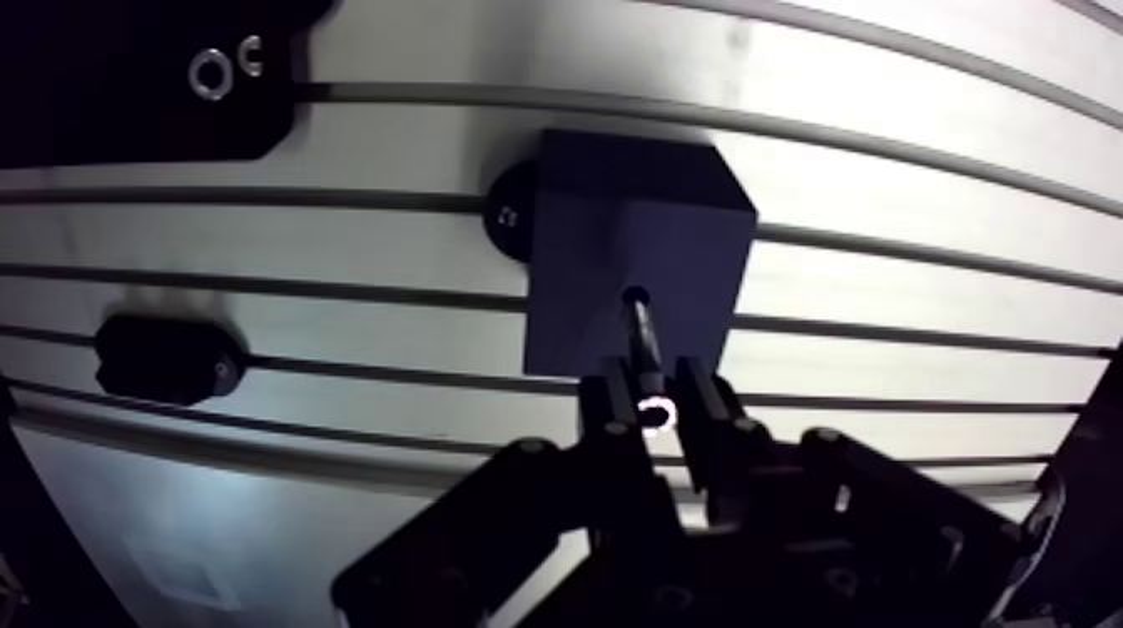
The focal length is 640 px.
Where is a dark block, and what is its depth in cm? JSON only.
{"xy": [645, 212], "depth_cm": 20.3}
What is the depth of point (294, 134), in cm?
26.2
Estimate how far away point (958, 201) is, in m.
0.264
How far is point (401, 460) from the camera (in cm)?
37.3
